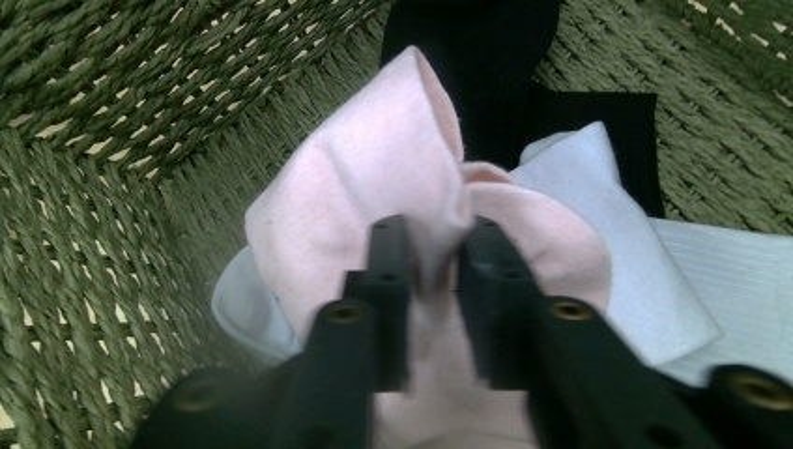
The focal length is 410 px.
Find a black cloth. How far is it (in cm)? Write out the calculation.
Location: (483, 40)
Edges: (384, 40), (653, 123)
Span in the image = √((653 - 384)² + (123 - 40)²) = 282 px
Actual span ≈ 12.4 cm
Distance = focal length × actual span / span in the image = 410 × 12.4 / 282 = 18.0 cm
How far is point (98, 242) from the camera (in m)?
0.147
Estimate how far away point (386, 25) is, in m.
0.197
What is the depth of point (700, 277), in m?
0.146
